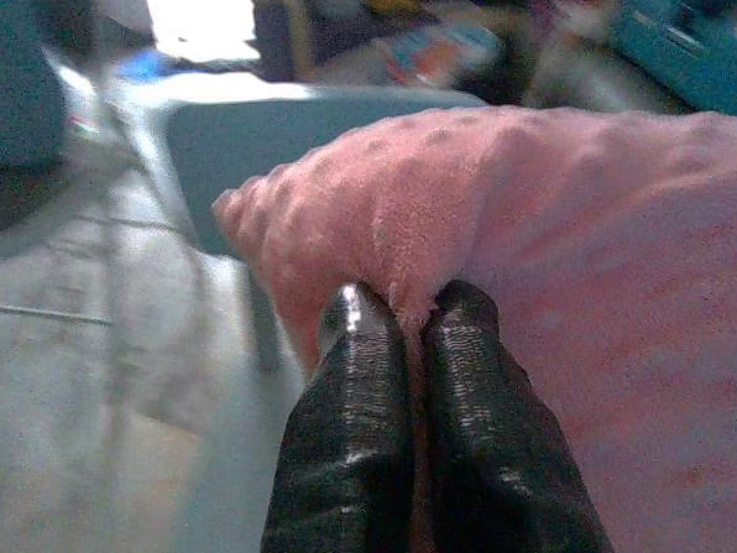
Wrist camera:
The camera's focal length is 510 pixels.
[request] Checking: how far is point [722, 455] from my camera right now?
[reply] 0.089 m, roughly.
[request] How far into the scene is point [421, 532], counting from the camera?
[reply] Estimated at 0.068 m.
[request] distance point [150, 405] and point [421, 532]
[reply] They're about 1.085 m apart.
[request] Which sits closer to the camera, point [621, 171] or point [150, 405], in this frame?
[reply] Point [621, 171] is the nearer one.
[request] Is it the case that point [662, 254] is closer to the camera than point [170, 436]?
[reply] yep
[request] I want to know how far point [698, 307] is from the camera.
[reply] That's 0.099 m.
[request] How far is point [662, 254] from point [698, 307]?
[reply] Close to 0.013 m.
[request] How far is point [621, 171] located from point [722, 455]?
[reply] It comes to 0.059 m.
